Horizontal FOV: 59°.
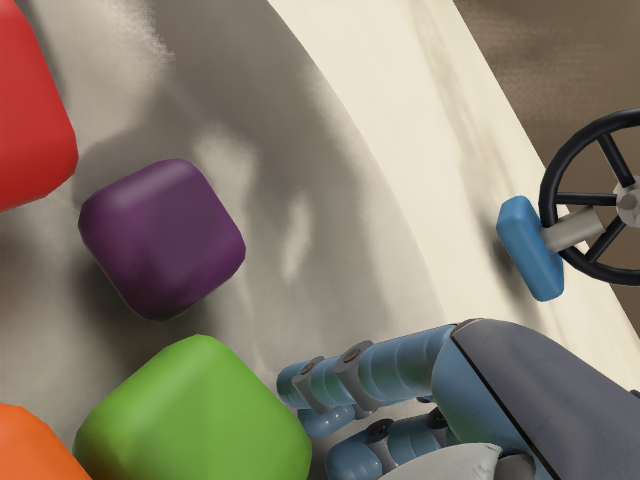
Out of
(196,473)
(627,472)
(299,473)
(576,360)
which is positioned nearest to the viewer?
(627,472)

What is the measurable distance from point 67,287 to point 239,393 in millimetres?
56

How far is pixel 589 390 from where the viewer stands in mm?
82

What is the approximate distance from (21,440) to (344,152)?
14.3cm

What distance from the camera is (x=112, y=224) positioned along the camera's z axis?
14.9 centimetres

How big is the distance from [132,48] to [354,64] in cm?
29.5

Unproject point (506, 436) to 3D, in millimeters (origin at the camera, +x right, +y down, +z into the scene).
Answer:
(27, 28, 82)

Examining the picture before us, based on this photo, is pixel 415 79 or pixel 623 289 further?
pixel 623 289

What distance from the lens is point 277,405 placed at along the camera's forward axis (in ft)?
0.492

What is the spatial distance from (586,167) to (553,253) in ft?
5.554

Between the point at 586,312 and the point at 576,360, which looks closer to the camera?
the point at 576,360

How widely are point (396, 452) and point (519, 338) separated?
77mm

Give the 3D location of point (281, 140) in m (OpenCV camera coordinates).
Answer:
(-0.014, -0.037, 0.209)

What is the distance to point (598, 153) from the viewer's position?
201.4 centimetres

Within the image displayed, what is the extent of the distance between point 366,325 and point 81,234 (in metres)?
0.101

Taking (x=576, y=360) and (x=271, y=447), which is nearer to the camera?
(x=576, y=360)

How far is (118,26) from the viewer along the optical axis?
0.182m

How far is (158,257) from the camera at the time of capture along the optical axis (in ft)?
0.502

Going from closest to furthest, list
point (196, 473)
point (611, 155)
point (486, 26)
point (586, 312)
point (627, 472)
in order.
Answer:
1. point (627, 472)
2. point (196, 473)
3. point (611, 155)
4. point (586, 312)
5. point (486, 26)

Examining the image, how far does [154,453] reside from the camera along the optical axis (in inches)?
4.73

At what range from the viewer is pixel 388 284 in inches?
8.15

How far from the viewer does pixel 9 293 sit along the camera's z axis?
0.462ft

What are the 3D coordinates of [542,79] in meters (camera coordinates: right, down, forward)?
(0.779, -0.562, 1.995)
